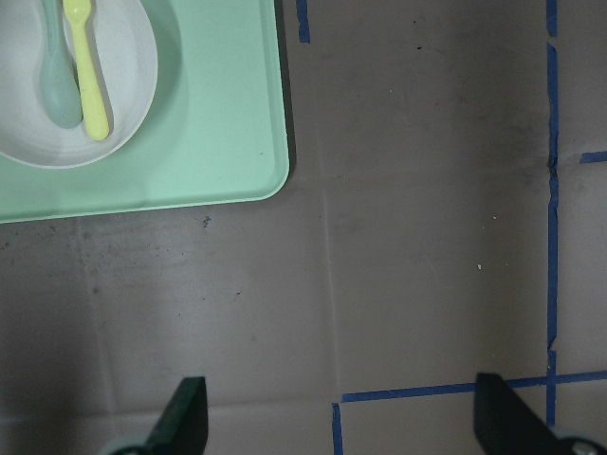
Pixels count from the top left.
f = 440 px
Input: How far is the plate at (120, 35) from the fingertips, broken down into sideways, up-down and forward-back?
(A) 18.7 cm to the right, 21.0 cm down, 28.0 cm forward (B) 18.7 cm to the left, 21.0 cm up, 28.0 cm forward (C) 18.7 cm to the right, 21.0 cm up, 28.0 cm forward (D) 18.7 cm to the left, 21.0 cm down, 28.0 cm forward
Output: (B) 18.7 cm to the left, 21.0 cm up, 28.0 cm forward
